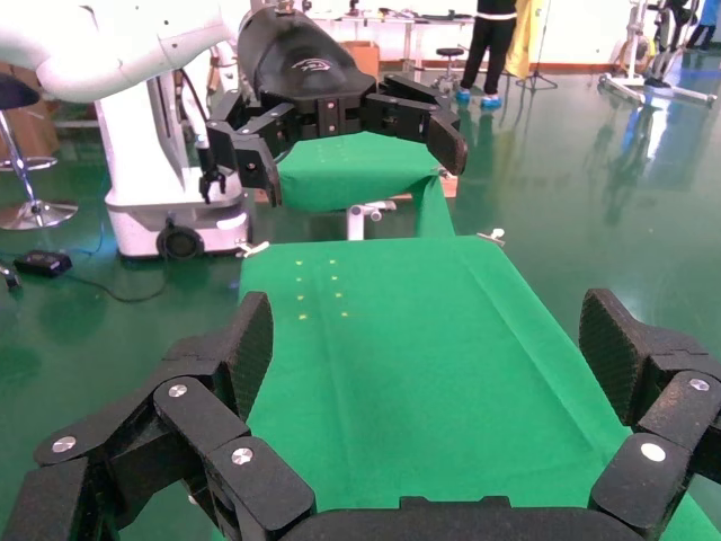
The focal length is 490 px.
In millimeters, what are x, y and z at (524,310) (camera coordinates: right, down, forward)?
(274, 67, 802)

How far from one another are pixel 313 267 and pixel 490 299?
33.6 centimetres

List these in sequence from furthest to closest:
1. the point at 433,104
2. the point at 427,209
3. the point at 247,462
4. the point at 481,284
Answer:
the point at 427,209 → the point at 481,284 → the point at 433,104 → the point at 247,462

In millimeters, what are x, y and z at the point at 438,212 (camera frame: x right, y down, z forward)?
(214, -157, 1326)

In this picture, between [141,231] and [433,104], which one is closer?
[433,104]

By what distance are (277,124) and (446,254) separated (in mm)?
716

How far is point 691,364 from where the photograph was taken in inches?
4.08

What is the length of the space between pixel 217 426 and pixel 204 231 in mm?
1728

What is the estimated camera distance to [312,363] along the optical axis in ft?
2.382

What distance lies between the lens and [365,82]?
299 mm

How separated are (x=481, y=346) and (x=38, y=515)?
704mm

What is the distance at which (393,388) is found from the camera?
677 mm

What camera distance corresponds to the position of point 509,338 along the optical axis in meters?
0.744

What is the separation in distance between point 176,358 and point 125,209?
1.713m

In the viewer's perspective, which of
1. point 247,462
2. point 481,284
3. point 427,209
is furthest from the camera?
point 427,209

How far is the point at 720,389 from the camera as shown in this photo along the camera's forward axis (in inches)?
3.68

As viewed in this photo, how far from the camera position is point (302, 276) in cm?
92.1

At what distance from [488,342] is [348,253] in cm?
35.8

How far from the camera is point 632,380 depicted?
4.38 inches

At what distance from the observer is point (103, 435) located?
92mm

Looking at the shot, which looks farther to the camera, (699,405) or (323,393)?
(323,393)

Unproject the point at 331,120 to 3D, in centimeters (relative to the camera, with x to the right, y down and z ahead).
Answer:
(-1.7, -9.0, 29.8)

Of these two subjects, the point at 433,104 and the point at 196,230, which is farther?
the point at 196,230
